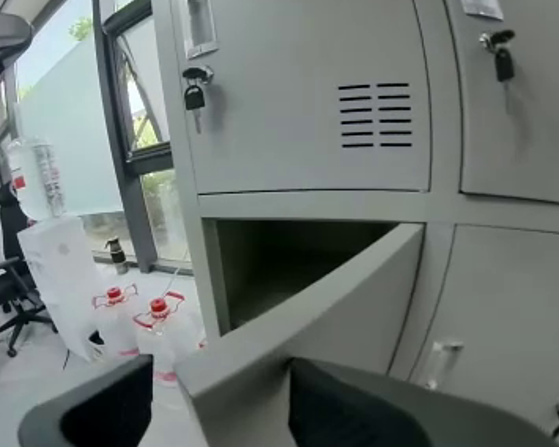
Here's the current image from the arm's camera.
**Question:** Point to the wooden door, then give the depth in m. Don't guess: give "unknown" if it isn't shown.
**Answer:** unknown

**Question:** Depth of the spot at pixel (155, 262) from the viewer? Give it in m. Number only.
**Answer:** 1.36

